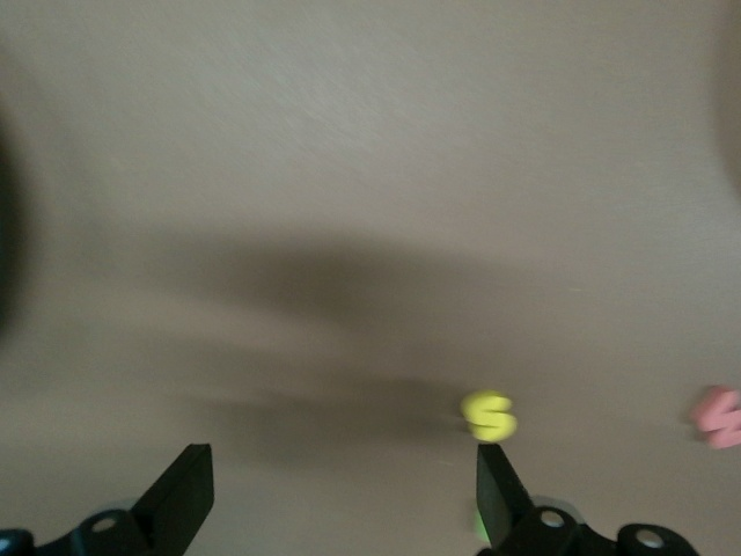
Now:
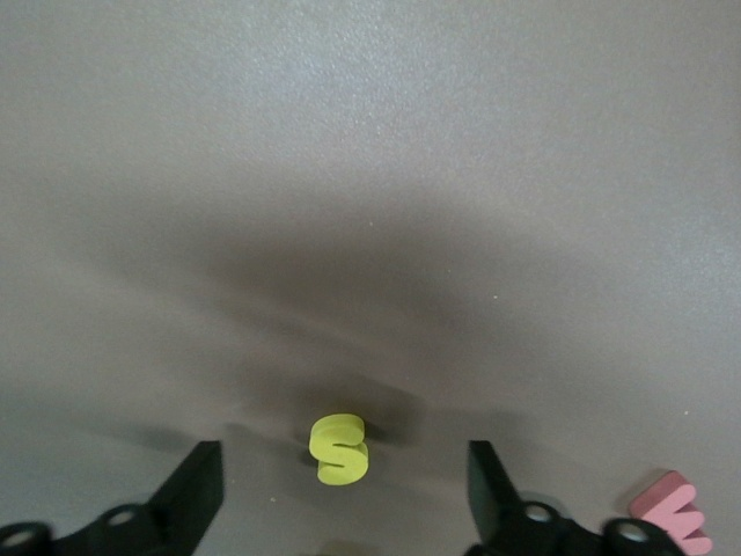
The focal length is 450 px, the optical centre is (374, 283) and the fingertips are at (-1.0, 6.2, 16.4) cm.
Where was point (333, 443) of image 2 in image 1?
[485, 410]
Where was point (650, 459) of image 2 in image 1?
[695, 381]
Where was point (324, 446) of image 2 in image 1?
[478, 413]
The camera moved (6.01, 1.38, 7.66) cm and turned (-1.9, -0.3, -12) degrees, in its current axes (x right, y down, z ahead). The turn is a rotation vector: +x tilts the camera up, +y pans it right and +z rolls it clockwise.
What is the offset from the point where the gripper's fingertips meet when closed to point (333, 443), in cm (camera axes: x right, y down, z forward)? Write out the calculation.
In image 1: (485, 410)
Lens distortion: small
Corrected for the turn = (485, 410) rotated by (1.9, 0.3, 12) degrees = (459, 415)
Shift in x = 459 - 333 = 126 px
Pixels from centre = 459 - 374 = 85 px
Depth = (focal length · move right - pixels from centre · move ahead) / shift = (450 · 6.01 - 85 · 7.66) / 126 = (2704.5 - 651.1) / 126 = 2053.4 / 126 = 16.3 cm
Right of the camera = (x - centre x) · depth / focal length = (333 - 374) · 16.3 / 450 = -1.5 cm
Down from the camera = (y - centre y) · depth / focal length = (443 - 283) · 16.3 / 450 = 5.8 cm
Offset = (right, down, depth) - fingertips = (-1.5, 5.8, 16.3) - (-1.0, 6.2, 16.4) = (-0.5, -0.4, -0.1) cm
Would the fingertips close on that exact spot? yes
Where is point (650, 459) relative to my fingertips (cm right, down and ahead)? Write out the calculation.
In image 1: (695, 381)
Lens distortion: small
Corrected for the turn = (695, 381) rotated by (1.9, 0.3, 12) degrees = (670, 430)
Shift in y = 430 - 459 = -29 px
Pixels from centre = 430 - 283 = 147 px
Depth = (focal length · move down - pixels from centre · move ahead) / shift = (450 · 1.38 - 147 · 7.66) / (-29) = (621 - 1126.02) / (-29) = -505.02 / (-29) = 17.4 cm
Right of the camera ≈ 10.8 cm
Down from the camera ≈ 6.9 cm
Offset = (right, down, depth) - fingertips = (10.8, 6.9, 17.4) - (-1.0, 6.2, 16.4) = (11.8, 0.7, 1.0) cm
Would the fingertips close on that exact spot? no
